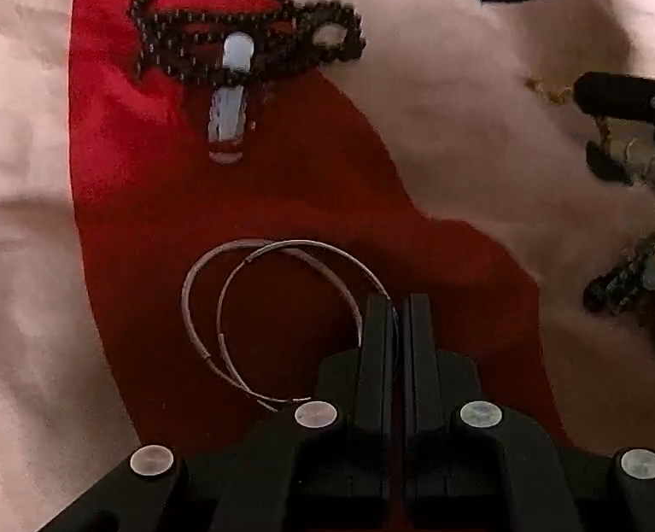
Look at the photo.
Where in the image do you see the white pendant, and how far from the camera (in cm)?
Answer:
(231, 104), 18.4 cm
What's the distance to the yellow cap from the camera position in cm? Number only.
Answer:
yellow cap not visible
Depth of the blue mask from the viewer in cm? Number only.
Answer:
no blue mask in view
